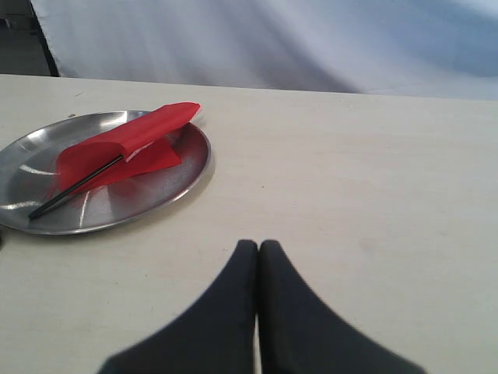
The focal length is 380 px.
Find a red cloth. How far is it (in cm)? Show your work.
Position in the image: (138, 139)
Edges: (122, 124), (136, 174)
Size in the image = √((136 − 122)² + (174 − 124)²) = 52 px
Physical size ≈ 6.9 cm
Distance = focal length × physical size / size in the image = 380 × 6.9 / 52 = 50.4 cm
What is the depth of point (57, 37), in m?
1.198
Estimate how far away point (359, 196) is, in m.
0.436
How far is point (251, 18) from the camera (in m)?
1.095
